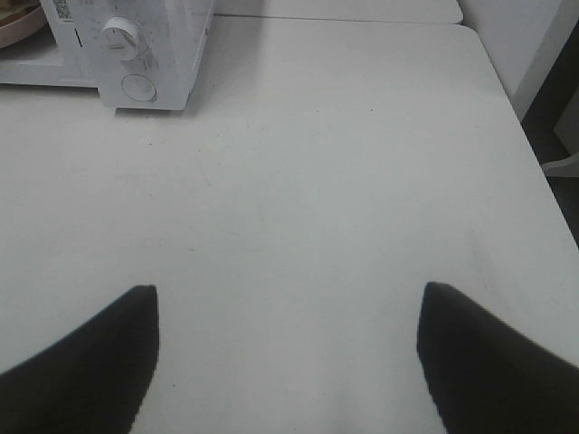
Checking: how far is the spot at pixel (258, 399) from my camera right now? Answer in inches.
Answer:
Roughly 13.3 inches from the viewpoint.
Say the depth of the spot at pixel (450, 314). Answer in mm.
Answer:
It's about 101 millimeters away.
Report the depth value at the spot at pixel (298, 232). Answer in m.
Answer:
The depth is 0.436 meters.
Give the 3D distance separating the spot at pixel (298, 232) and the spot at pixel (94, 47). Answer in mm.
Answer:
Roughly 278 millimeters.
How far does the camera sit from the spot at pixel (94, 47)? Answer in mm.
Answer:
460 millimeters.
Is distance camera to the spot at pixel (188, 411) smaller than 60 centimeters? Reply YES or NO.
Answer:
YES
